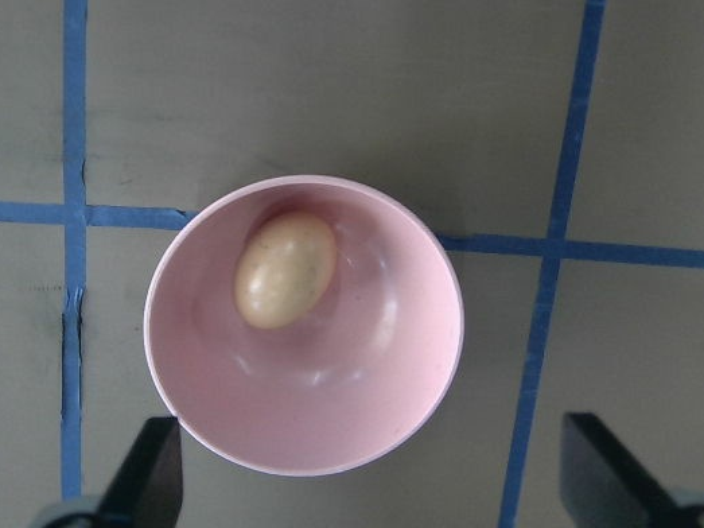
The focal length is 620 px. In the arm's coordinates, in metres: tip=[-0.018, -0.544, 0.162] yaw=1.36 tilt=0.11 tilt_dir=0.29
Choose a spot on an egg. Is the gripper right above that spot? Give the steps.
Egg: pixel (286, 266)
Going straight down, the gripper lands at: (331, 278)
Gap right in the picture ≈ -0.020 m
Gap up in the picture ≈ 0.007 m
Picture right, in the arm's axes = (cos(yaw), sin(yaw)) = (cos(1.36), sin(1.36)) = (0.209, 0.978)
Picture up, in the arm's axes = (-sin(yaw), cos(yaw)) = (-0.978, 0.209)
Move = gap right × picture right + gap up × picture up = -0.020 × (0.209, 0.978) + 0.007 × (-0.978, 0.209) = (-0.011, -0.018) m
New position = tip + move = (-0.018, -0.544) + (-0.011, -0.018) = (-0.029, -0.562) m
Distance to move = √((-0.011)² + (-0.018)²) = 0.021 m
Lined up (within 0.02 m)? 0.021 ≥ 0.02, so no
